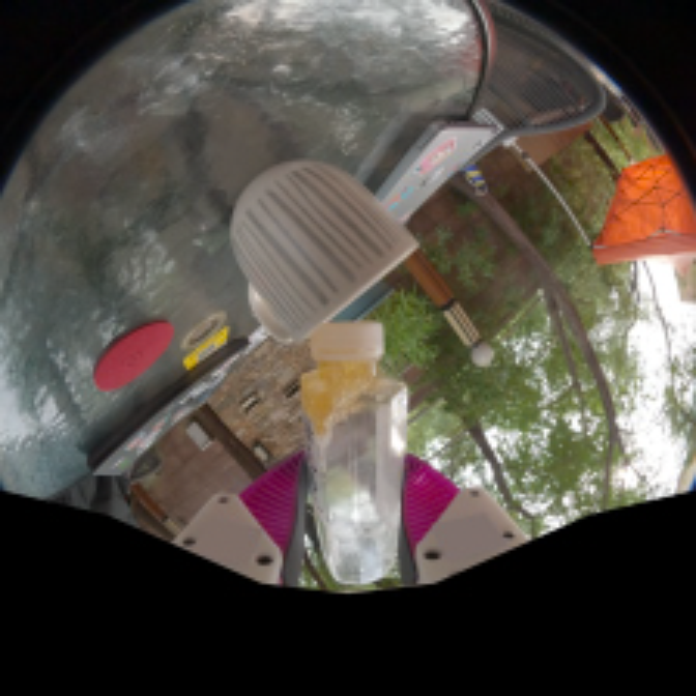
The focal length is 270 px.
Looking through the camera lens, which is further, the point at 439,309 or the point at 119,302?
the point at 439,309

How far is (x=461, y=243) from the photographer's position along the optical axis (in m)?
2.840

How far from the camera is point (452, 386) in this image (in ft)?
9.779

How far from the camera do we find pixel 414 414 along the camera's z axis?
10.913ft

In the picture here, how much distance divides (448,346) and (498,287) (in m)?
0.999

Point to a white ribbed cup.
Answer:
(312, 243)

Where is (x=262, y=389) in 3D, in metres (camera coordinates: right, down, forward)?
(-1.147, 0.578, 3.429)

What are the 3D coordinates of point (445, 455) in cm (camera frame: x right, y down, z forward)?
(134.8, 152.7, 342.0)

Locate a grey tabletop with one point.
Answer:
(187,187)

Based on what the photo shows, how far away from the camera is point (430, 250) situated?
2.863 metres

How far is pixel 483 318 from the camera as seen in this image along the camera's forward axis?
115.96 inches

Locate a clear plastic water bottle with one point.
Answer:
(352, 467)

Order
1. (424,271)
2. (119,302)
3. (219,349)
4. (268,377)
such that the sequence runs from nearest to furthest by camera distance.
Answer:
(119,302) < (219,349) < (424,271) < (268,377)

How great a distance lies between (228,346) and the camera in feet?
1.399

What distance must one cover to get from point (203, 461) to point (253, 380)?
1.932 metres

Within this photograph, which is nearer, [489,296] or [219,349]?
[219,349]

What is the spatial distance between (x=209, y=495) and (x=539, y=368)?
18.483ft

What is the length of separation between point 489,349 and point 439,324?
613 mm

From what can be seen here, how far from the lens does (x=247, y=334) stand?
0.485 meters

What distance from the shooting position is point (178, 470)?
3.876 meters
